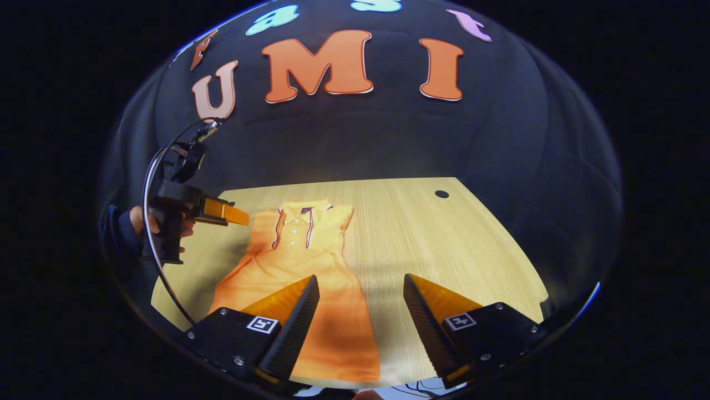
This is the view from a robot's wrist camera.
How far does the camera sit from point (x=326, y=150) in centimetres? -> 61.1 centimetres
Guess how far point (x=247, y=106) is from the lens. Answer in centimetres. -> 44.8 centimetres
How far from point (x=282, y=205) is point (x=251, y=207) in centimetres? -> 14.3 centimetres
